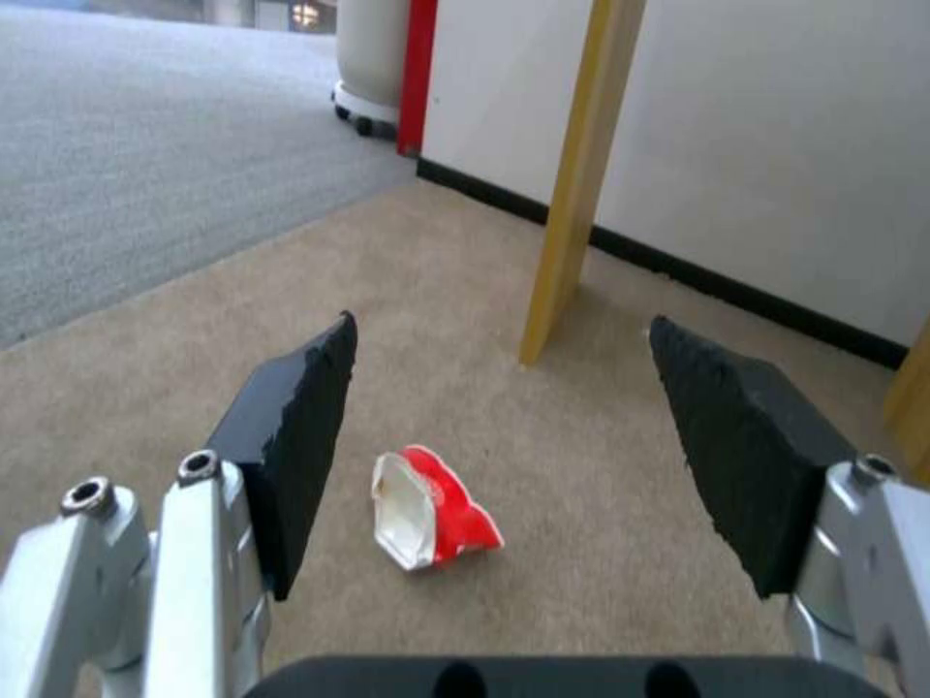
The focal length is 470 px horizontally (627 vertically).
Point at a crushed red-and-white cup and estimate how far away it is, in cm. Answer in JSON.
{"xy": [431, 522], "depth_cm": 45.4}
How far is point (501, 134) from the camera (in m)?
1.34
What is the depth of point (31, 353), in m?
0.59
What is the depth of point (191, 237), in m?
0.90
